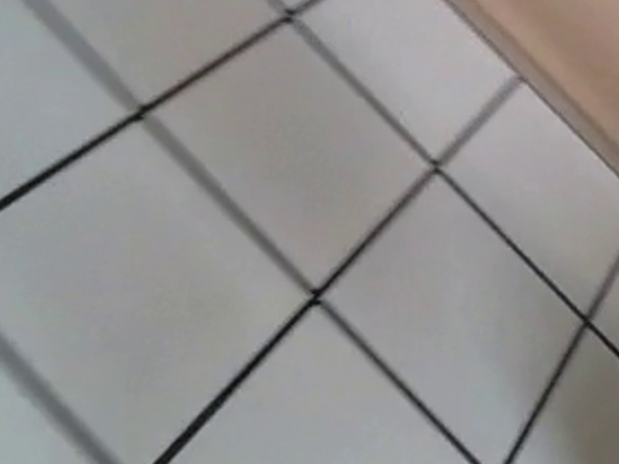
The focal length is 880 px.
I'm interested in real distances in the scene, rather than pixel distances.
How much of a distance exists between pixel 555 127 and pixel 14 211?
0.938 feet

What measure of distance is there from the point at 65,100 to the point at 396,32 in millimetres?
181

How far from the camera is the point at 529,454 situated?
0.36m

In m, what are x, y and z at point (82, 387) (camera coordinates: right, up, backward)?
(-0.072, -0.049, -0.291)

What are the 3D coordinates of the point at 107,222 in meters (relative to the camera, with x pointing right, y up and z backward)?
(-0.072, 0.004, -0.319)

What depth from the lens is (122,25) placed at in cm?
36.0

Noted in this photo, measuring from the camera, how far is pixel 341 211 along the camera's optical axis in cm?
37.0

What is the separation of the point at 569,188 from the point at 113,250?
0.24 meters

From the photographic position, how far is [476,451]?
13.71 inches

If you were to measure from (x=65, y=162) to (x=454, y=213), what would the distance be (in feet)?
0.57

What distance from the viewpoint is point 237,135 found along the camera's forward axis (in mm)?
362

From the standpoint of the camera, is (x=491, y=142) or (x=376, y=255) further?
(x=491, y=142)

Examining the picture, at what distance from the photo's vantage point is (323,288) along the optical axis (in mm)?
349

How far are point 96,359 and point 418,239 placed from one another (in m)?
0.15

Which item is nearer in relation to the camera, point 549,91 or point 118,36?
point 118,36

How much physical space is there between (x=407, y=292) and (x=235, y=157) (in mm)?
90

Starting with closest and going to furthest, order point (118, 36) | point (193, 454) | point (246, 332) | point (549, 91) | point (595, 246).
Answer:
point (193, 454)
point (246, 332)
point (118, 36)
point (595, 246)
point (549, 91)

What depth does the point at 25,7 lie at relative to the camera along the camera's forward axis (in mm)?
342

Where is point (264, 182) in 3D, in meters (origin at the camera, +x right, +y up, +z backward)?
(-0.018, 0.021, -0.358)

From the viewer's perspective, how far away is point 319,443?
0.32 m

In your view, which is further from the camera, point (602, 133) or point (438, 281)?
point (602, 133)

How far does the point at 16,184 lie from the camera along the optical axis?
309 millimetres

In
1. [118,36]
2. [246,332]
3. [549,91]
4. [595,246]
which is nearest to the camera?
[246,332]
